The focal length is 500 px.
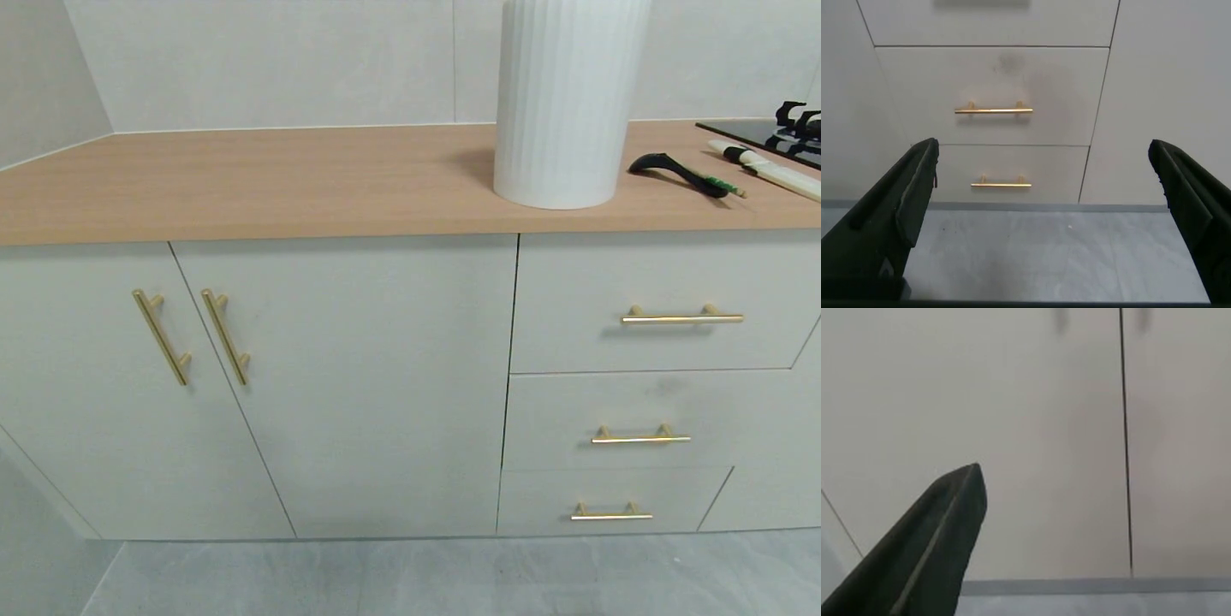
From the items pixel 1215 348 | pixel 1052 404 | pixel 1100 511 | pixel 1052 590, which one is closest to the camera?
pixel 1215 348

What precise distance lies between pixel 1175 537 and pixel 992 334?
364 millimetres

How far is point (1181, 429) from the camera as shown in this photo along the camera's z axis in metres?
0.556

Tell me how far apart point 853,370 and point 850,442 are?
0.342 ft

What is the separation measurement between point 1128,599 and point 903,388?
496 millimetres

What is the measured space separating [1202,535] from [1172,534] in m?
0.044

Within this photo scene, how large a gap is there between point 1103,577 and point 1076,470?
215mm

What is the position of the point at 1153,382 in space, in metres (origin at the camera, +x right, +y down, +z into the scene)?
(0.136, -0.086, 0.525)

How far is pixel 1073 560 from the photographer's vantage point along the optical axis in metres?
0.734

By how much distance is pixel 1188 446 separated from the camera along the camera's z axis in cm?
57.0

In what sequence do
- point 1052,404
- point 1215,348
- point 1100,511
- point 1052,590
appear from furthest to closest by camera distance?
1. point 1052,590
2. point 1100,511
3. point 1052,404
4. point 1215,348

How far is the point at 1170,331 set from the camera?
488mm

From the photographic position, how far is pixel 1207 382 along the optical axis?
20.21 inches

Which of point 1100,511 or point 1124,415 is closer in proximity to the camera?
point 1124,415

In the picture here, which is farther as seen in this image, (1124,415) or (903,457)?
(903,457)

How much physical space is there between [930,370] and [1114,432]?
0.209 metres

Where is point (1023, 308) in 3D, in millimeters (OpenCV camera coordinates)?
(-1, -147, 502)

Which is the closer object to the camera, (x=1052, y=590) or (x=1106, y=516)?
(x=1106, y=516)

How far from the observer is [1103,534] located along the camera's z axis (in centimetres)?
68.9

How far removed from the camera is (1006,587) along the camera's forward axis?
0.870 meters

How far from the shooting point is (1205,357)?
49.7 cm

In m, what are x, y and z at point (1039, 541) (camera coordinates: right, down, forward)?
(0.019, 0.114, 0.716)

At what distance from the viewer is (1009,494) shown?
2.185ft
